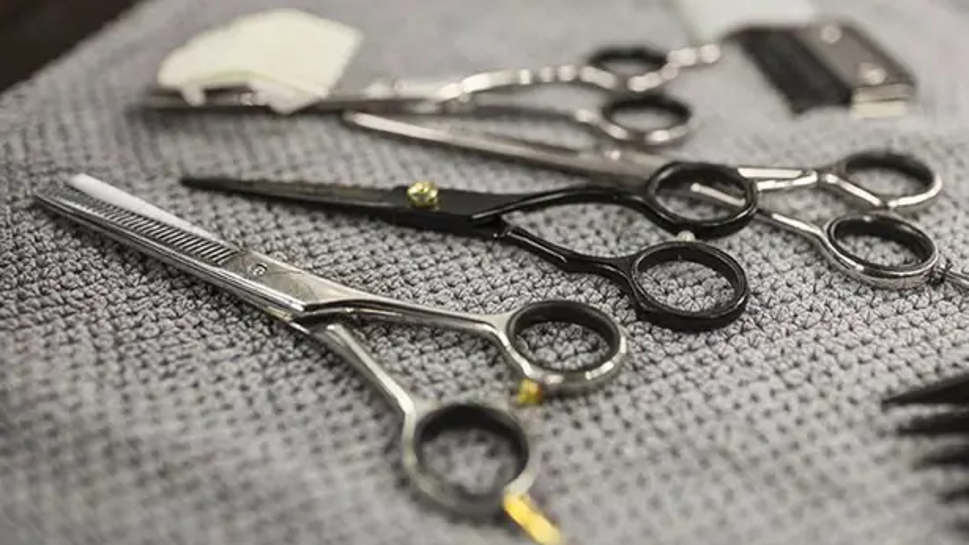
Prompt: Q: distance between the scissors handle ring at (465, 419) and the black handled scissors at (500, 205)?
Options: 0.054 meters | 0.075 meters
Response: 0.075 meters

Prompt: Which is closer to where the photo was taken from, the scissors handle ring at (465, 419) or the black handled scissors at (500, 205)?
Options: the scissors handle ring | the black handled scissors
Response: the scissors handle ring

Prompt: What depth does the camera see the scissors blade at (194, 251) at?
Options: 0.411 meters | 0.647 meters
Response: 0.411 meters

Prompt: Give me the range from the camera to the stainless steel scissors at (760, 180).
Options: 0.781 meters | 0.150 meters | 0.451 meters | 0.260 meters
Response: 0.451 meters

